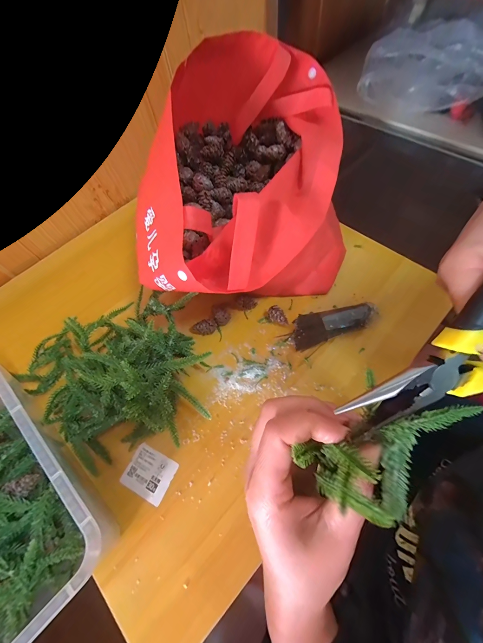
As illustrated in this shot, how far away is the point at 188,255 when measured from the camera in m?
0.348

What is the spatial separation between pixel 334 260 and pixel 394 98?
0.388 m

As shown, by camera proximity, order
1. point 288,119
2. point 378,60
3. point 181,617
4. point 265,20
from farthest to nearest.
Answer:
point 265,20
point 378,60
point 288,119
point 181,617

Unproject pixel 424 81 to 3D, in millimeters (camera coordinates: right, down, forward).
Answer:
(346, -454, 505)

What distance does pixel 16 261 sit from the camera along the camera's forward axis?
0.494 m

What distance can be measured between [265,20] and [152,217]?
22.33 inches

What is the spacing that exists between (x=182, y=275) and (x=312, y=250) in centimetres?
20.0

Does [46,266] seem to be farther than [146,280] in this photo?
Yes

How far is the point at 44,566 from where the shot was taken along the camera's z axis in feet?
0.777

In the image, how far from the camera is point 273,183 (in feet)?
1.008

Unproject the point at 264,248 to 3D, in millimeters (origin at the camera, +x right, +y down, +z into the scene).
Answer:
(28, -87, 317)

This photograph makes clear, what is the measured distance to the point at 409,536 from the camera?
23.7cm

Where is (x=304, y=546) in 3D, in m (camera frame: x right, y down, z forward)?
(0.033, 0.117, 0.139)

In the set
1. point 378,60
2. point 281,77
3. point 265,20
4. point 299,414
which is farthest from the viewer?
point 265,20

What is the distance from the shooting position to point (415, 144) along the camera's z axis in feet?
1.682

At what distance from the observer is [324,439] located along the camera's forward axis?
0.462ft

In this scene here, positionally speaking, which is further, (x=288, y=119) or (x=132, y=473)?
(x=288, y=119)

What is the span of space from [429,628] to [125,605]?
28.0 centimetres

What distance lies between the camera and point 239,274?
0.291 meters

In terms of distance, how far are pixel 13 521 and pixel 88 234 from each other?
46.8cm

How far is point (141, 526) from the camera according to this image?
11.93 inches

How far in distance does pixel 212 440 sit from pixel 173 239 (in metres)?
0.245

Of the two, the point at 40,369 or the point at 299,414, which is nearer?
the point at 299,414
